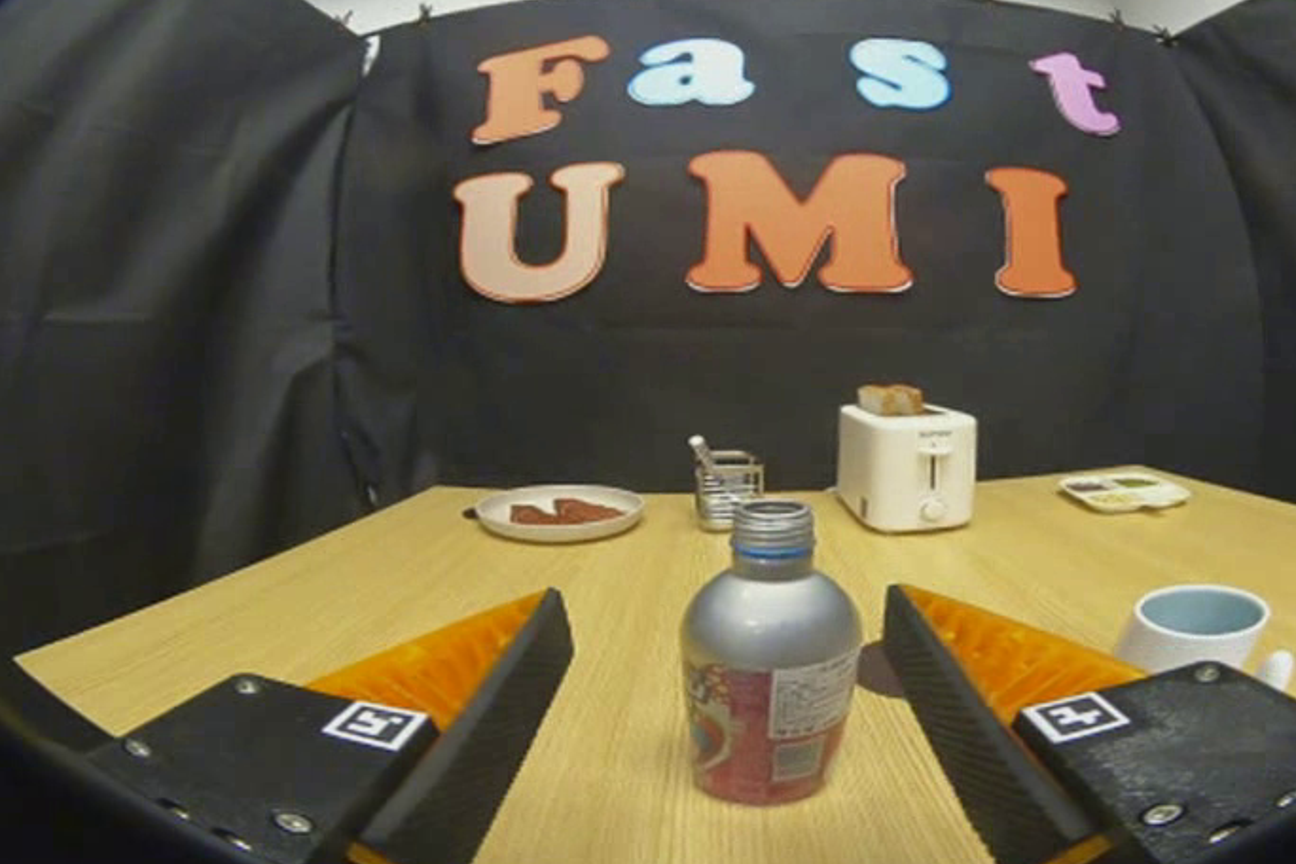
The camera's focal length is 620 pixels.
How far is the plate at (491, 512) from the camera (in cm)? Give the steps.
True span ≈ 18.8 cm
Opposite edges: (474, 513), (641, 513)
Span in pixels = 641 − 474 = 167 px
Distance = focal length × true span / span in pixels = 620 × 18.8 / 167 = 69.8 cm
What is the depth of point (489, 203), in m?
0.852
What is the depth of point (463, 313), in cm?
86.0
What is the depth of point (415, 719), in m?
0.072
